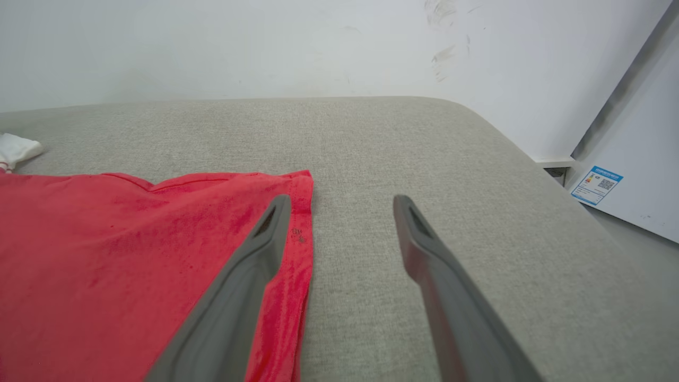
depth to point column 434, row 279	7 centimeters
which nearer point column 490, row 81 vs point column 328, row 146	point column 328, row 146
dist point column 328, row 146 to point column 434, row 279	22 centimeters
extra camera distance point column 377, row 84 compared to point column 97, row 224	40 centimeters
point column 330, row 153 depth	27 centimeters
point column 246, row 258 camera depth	8 centimeters
